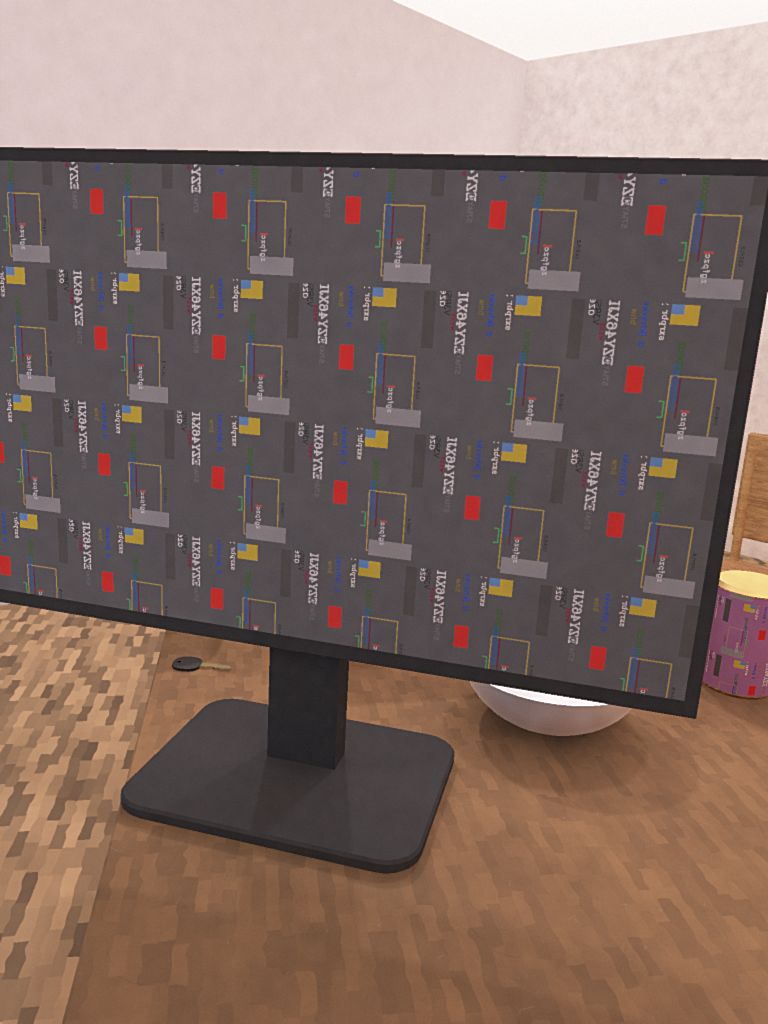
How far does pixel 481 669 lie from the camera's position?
56.8cm

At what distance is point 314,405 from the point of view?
1.819ft

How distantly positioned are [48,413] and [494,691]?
41.3 centimetres

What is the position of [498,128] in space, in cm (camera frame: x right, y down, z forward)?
(63.3, -212.2, 458.1)

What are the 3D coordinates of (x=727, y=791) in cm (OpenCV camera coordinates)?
(26.9, 21.9, 64.8)

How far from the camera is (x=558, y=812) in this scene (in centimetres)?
60.8

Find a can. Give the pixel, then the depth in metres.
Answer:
(739, 637), 0.791 metres

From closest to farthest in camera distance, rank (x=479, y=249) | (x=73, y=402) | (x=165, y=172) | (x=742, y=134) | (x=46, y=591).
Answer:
(x=479, y=249) < (x=165, y=172) < (x=73, y=402) < (x=46, y=591) < (x=742, y=134)

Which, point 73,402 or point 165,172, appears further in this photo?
point 73,402

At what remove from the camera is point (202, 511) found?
0.59m

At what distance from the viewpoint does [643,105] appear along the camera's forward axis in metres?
4.24

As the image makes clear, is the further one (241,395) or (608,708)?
(608,708)

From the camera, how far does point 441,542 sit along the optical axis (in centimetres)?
55.3

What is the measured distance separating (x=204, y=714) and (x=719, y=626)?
493mm

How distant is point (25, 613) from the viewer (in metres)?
2.98

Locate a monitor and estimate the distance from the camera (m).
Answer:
(375, 442), 0.549 m

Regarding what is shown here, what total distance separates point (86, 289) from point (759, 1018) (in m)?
0.60

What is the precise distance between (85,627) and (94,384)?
2495 mm

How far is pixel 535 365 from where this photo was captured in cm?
51.1
